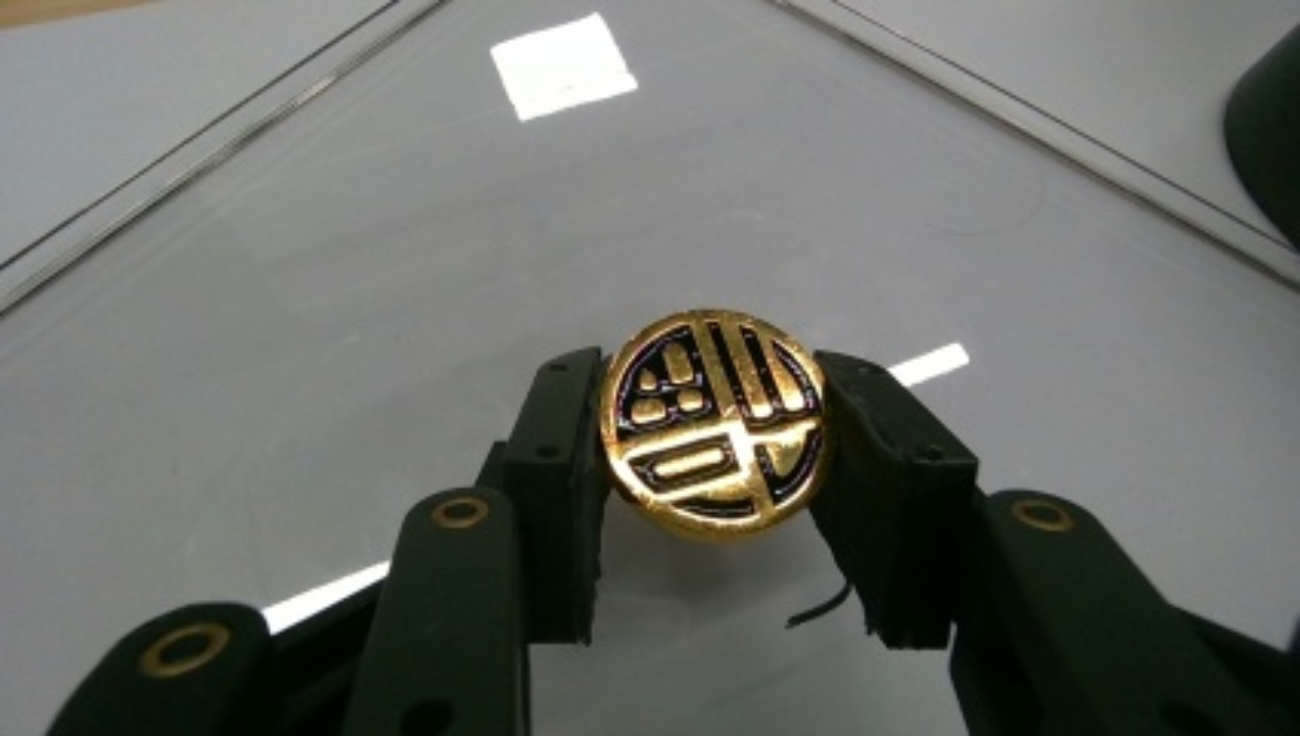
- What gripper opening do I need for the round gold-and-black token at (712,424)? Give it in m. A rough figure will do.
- 0.03 m
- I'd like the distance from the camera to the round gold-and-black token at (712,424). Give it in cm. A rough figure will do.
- 8 cm
